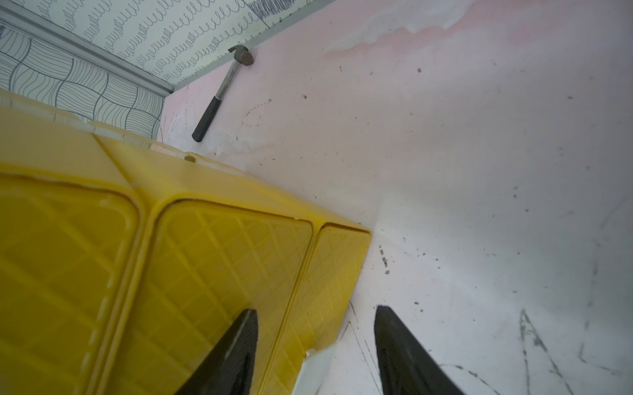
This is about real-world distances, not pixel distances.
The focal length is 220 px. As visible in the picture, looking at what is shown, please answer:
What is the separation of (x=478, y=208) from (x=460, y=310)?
0.197ft

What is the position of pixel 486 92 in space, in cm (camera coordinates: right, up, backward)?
(11.6, 6.4, -14.9)

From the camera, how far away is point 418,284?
0.152 metres

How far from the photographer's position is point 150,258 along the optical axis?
0.203ft

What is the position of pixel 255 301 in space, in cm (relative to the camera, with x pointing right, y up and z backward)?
(-2.5, -4.3, -9.5)

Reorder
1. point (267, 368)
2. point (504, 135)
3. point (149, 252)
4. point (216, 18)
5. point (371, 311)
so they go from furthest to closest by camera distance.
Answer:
point (216, 18) → point (371, 311) → point (504, 135) → point (267, 368) → point (149, 252)

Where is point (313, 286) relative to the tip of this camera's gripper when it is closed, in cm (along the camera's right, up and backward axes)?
(-0.1, 0.2, -3.0)

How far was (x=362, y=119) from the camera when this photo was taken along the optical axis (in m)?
0.202

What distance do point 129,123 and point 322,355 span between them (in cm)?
64.8

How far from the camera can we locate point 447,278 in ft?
0.469

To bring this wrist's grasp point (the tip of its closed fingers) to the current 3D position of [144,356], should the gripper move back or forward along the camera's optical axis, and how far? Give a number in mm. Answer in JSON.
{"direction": "back", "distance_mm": 28}

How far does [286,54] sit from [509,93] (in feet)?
0.800

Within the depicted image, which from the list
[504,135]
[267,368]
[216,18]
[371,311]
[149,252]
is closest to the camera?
[149,252]

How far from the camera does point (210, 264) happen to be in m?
0.075

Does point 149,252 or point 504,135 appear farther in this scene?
point 504,135

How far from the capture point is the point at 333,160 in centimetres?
21.3

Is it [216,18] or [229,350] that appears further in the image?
[216,18]

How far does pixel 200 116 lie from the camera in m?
0.407

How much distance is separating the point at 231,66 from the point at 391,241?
0.348 metres

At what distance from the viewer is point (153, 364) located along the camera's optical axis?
2.76 inches

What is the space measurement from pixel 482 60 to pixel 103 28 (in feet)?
1.991

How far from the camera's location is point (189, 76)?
519mm

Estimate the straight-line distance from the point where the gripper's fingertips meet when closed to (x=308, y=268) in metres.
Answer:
0.026

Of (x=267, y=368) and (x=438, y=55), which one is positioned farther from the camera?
(x=438, y=55)

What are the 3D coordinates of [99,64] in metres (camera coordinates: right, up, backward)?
(-0.469, 0.265, -0.484)

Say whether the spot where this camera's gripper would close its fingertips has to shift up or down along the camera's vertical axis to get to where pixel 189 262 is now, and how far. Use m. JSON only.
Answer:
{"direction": "up", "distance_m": 0.030}

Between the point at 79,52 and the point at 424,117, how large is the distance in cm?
67.7
